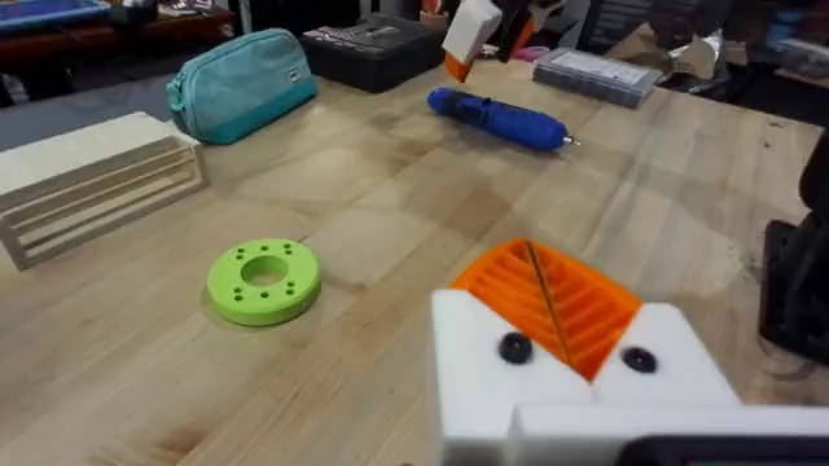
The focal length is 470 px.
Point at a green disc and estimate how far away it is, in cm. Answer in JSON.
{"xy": [263, 277], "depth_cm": 40.2}
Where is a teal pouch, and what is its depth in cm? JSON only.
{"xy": [246, 82], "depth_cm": 60.3}
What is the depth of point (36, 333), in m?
0.345
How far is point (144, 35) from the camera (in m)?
1.329
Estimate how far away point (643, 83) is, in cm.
77.3
